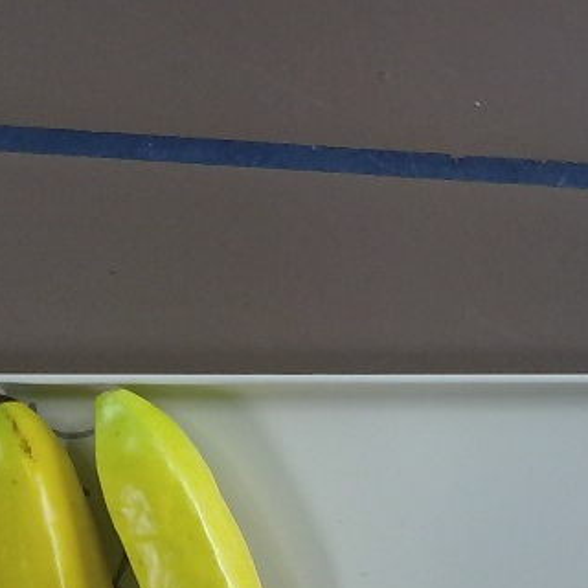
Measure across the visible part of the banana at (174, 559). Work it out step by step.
True size: about 3.7 cm
Edges: (135, 574), (242, 536)
Size in the image = sqrt((242 - 135)^2 + (574 - 536)^2) = 114 px
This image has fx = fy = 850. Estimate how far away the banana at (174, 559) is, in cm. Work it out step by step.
Depth = focal length * true size / size in the image = 850 * 3.7 / 114 = 27.6 cm
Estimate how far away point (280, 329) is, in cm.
32.1
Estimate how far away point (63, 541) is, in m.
0.285
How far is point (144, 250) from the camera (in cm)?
32.0
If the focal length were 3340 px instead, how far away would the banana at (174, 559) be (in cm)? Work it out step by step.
Depth = focal length * true size / size in the image = 3340 * 3.7 / 114 = 108.4 cm
